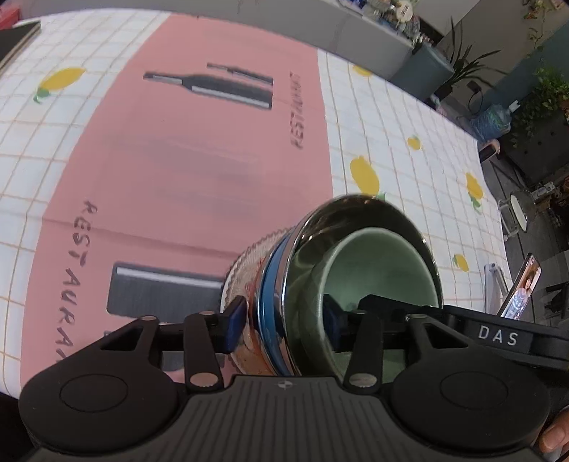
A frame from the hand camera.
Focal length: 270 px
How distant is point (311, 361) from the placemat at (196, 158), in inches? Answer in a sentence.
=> A string stretched from the placemat at (196, 158) to point (311, 361) would measure 8.8 in.
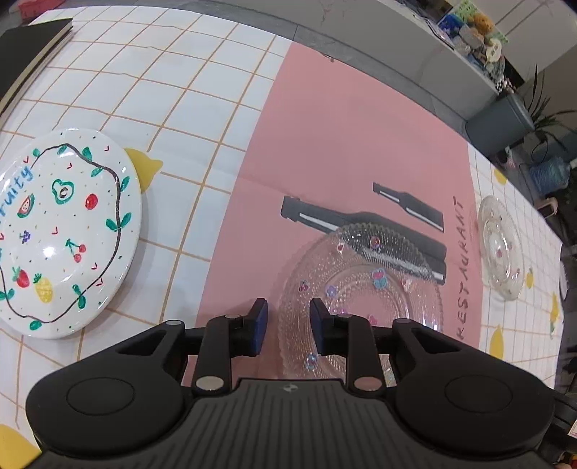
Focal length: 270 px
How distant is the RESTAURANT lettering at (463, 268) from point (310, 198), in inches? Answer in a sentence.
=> A string stretched from point (310, 198) to the RESTAURANT lettering at (463, 268) would measure 7.5 in.
